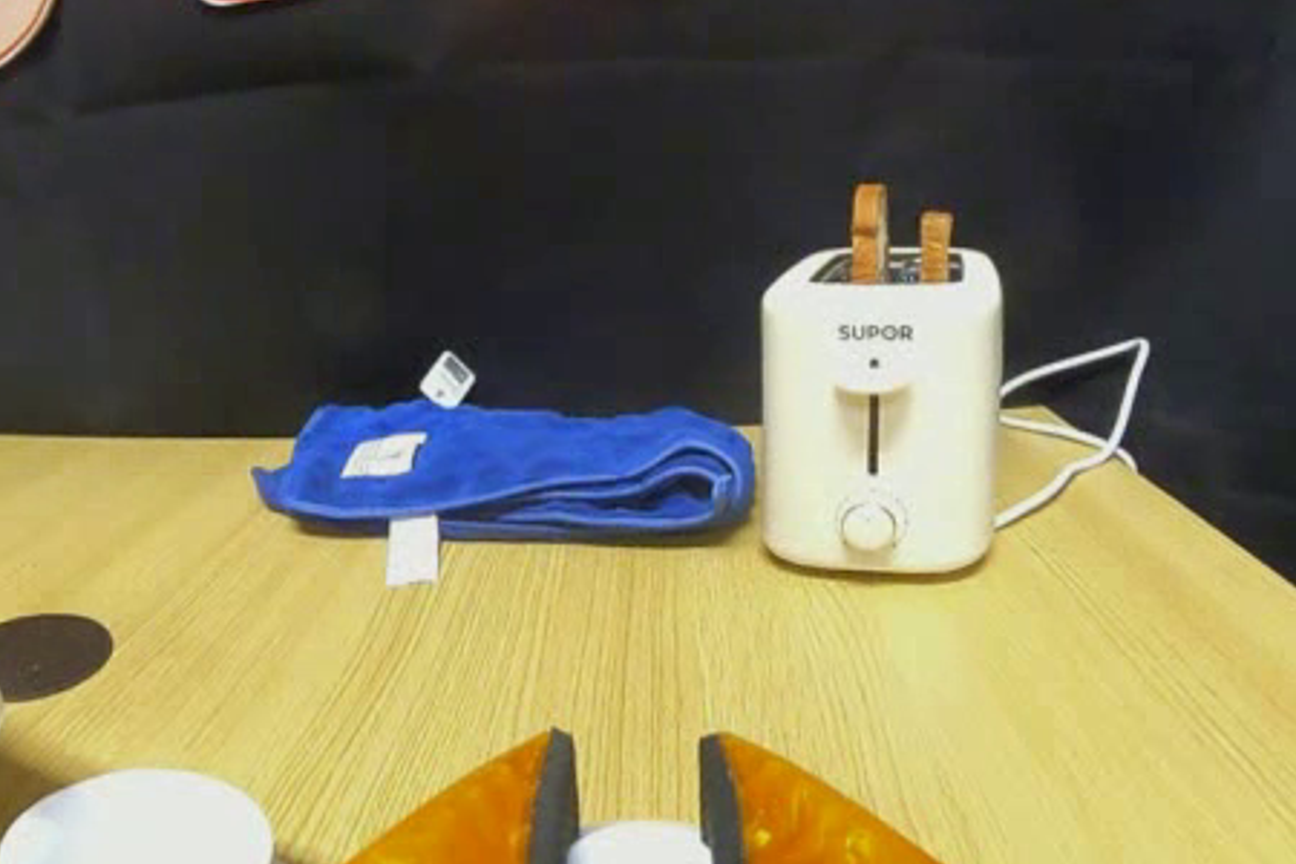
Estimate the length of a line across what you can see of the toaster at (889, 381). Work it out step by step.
Actual span: about 11.8 cm
Opposite edges: (762, 378), (1001, 384)
Span in pixels = sqrt((1001 - 762)^2 + (384 - 378)^2) = 239 px
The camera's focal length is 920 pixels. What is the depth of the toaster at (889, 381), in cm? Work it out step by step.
Depth = focal length * actual span / span in pixels = 920 * 11.8 / 239 = 45.4 cm
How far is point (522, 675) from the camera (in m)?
0.39
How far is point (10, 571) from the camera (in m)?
0.47
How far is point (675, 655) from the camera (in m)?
0.39
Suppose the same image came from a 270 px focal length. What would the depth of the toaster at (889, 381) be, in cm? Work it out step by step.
Depth = focal length * actual span / span in pixels = 270 * 11.8 / 239 = 13.3 cm
